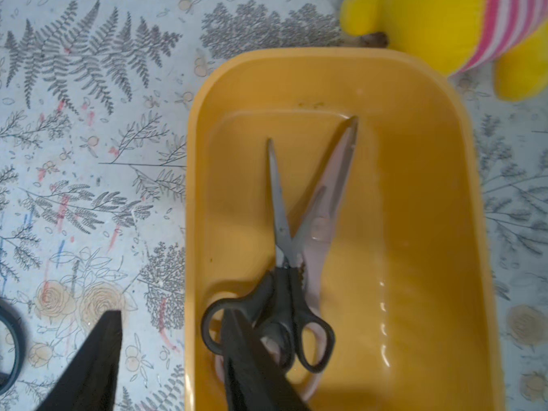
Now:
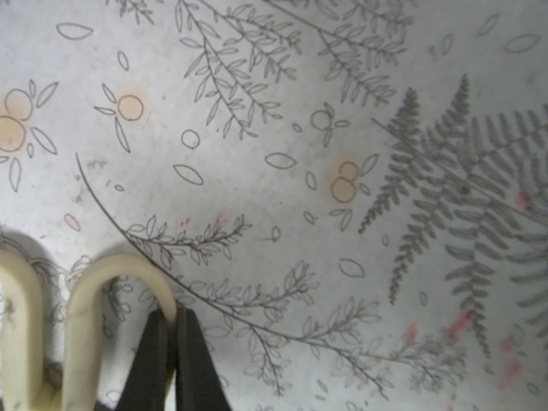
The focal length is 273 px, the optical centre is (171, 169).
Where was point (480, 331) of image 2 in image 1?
[70, 105]
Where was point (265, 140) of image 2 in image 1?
out of view
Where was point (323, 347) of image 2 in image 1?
[7, 136]
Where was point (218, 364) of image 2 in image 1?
out of view
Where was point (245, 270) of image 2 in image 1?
out of view
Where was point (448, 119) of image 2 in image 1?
[26, 35]
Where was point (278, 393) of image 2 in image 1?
out of view
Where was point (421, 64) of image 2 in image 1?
[9, 22]
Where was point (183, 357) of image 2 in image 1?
on the gripper
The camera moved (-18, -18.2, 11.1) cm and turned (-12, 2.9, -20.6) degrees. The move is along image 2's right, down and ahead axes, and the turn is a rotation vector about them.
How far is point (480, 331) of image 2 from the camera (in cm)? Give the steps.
In image 1: (70, 105)
Lens distortion: small, but non-square pixels can throw off triangulation
Estimated depth ≈ 10.1 cm
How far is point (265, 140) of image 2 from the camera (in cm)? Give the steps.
In image 1: out of view, so can't triangulate
Estimated depth ≈ 9.3 cm
